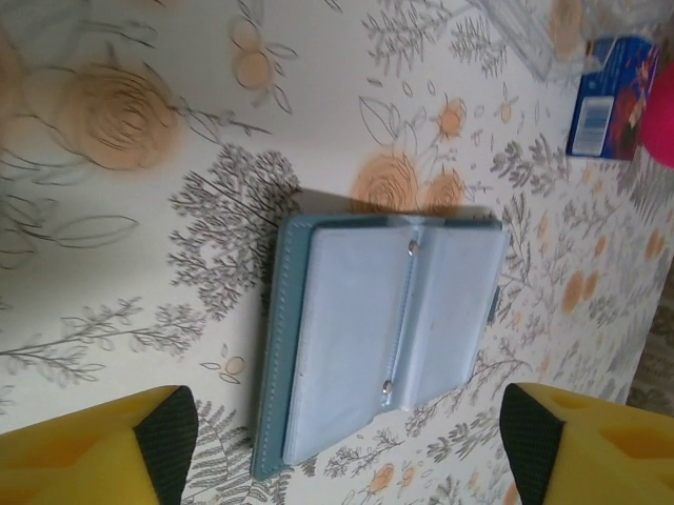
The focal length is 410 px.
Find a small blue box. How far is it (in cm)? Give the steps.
Pixel: (612, 94)
Endpoints: (598, 157), (628, 37)
Size in pixels = sqrt((628 - 598)^2 + (157 - 37)^2) = 124 px
Actual size: about 7.2 cm
Distance = focal length * actual size / size in pixels = 410 * 7.2 / 124 = 23.8 cm
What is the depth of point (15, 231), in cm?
10.0
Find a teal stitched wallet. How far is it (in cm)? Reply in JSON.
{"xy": [382, 300], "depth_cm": 17.6}
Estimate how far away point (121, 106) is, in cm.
10.8
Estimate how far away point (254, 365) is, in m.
0.156
